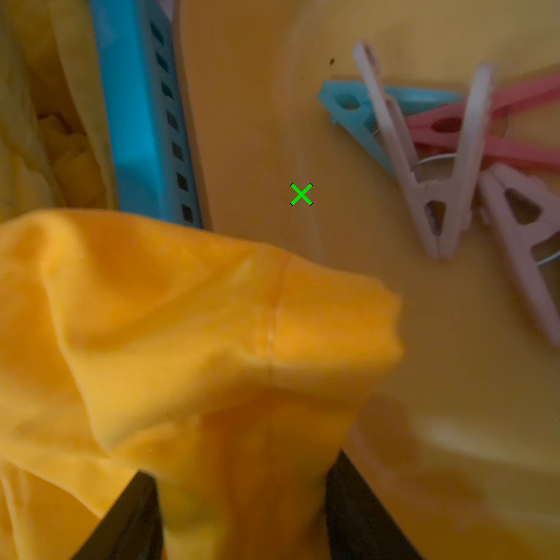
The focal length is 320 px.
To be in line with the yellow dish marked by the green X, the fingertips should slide 2.4 centimeters right.
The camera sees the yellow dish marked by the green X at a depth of 15.8 centimeters.
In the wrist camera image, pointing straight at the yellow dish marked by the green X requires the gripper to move up.
